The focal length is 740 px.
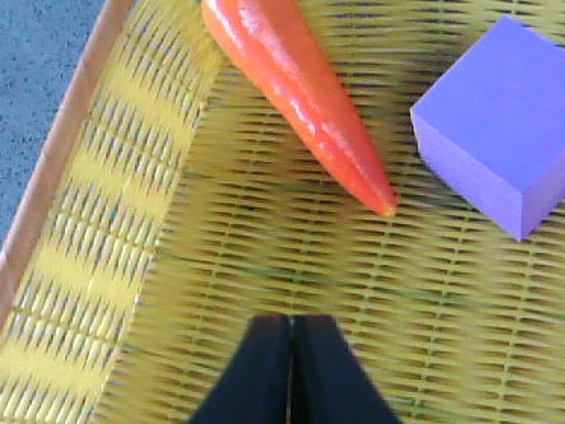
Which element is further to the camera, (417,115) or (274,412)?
(417,115)

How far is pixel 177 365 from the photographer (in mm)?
359

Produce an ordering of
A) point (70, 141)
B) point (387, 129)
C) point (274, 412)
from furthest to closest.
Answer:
point (387, 129), point (70, 141), point (274, 412)

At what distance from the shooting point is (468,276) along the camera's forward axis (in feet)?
1.134

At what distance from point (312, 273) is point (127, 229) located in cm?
9.3

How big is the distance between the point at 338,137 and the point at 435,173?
0.168 ft

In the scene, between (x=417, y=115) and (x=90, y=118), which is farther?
(x=90, y=118)

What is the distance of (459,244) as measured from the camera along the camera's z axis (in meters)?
0.350

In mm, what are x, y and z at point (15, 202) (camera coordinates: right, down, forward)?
(-151, -6, 427)

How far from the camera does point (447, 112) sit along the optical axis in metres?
0.307

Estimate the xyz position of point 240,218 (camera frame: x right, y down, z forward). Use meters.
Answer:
(-0.022, 0.003, 0.381)

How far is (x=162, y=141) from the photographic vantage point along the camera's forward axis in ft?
1.258

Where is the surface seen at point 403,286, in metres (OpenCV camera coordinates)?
(0.057, 0.035, 0.350)

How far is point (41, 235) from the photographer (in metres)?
0.330

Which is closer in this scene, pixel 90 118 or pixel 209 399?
pixel 209 399

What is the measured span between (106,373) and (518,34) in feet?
0.795

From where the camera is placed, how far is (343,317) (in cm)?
35.2

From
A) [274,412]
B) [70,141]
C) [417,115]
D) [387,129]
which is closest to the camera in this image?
[274,412]

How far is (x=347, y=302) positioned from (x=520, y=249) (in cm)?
8.3

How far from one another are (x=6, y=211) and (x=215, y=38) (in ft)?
0.531

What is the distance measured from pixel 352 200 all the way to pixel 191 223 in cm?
8.4

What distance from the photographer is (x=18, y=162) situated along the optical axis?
0.436 metres

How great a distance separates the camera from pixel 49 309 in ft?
1.095
